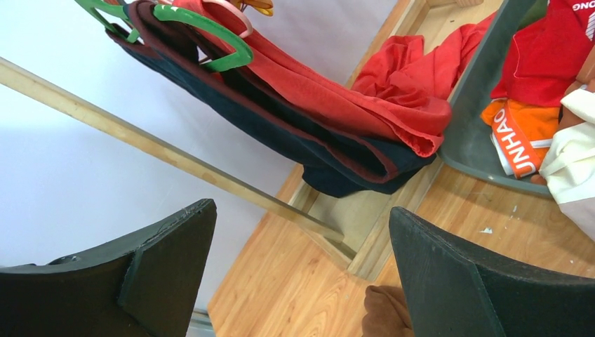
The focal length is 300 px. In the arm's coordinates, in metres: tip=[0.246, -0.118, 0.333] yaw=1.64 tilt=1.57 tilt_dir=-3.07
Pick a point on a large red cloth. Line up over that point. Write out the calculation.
Large red cloth: pixel (552, 43)
Where the gripper would land: (519, 327)
Gap right in the picture ≈ 0.162 m
Gap up in the picture ≈ 0.248 m
Picture right, in the arm's axes = (cos(yaw), sin(yaw)) = (cos(1.64), sin(1.64)) = (-0.069, 0.998)
Picture up, in the arm's axes = (-sin(yaw), cos(yaw)) = (-0.998, -0.069)
Move = gap right · picture right + gap up · picture up = 0.162 · (-0.069, 0.998) + 0.248 · (-0.998, -0.069) = (-0.259, 0.145) m
Target = tip + move = (0.246, -0.118) + (-0.259, 0.145) = (-0.013, 0.027) m
Distance to move = √((-0.259)² + 0.145²) = 0.297 m
Lined up before moving (within 0.02 m)? 0.297 ≥ 0.02, so no
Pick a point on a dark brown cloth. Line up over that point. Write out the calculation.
Dark brown cloth: pixel (387, 319)
Where the gripper would land: (519, 327)
Gap right in the picture ≈ -0.126 m
Gap up in the picture ≈ 0.019 m
Picture right, in the arm's axes = (cos(yaw), sin(yaw)) = (cos(1.64), sin(1.64)) = (-0.069, 0.998)
Picture up, in the arm's axes = (-sin(yaw), cos(yaw)) = (-0.998, -0.069)
Move = gap right · picture right + gap up · picture up = -0.126 · (-0.069, 0.998) + 0.019 · (-0.998, -0.069) = (-0.010, -0.127) m
Target = tip + move = (0.246, -0.118) + (-0.010, -0.127) = (0.236, -0.245) m
Distance to move = √((-0.010)² + (-0.127)²) = 0.127 m
Lined up before moving (within 0.02 m)? 0.127 ≥ 0.02, so no
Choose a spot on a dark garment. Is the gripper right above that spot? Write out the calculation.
Dark garment: pixel (352, 164)
Where the gripper would land: (519, 327)
Gap right in the picture ≈ -0.054 m
Gap up in the picture ≈ 0.138 m
Picture right, in the arm's axes = (cos(yaw), sin(yaw)) = (cos(1.64), sin(1.64)) = (-0.069, 0.998)
Picture up, in the arm's axes = (-sin(yaw), cos(yaw)) = (-0.998, -0.069)
Move = gap right · picture right + gap up · picture up = -0.054 · (-0.069, 0.998) + 0.138 · (-0.998, -0.069) = (-0.134, -0.063) m
Target = tip + move = (0.246, -0.118) + (-0.134, -0.063) = (0.112, -0.181) m
Distance to move = √((-0.134)² + (-0.063)²) = 0.148 m
Lined up (within 0.02 m)? 0.148 ≥ 0.02, so no
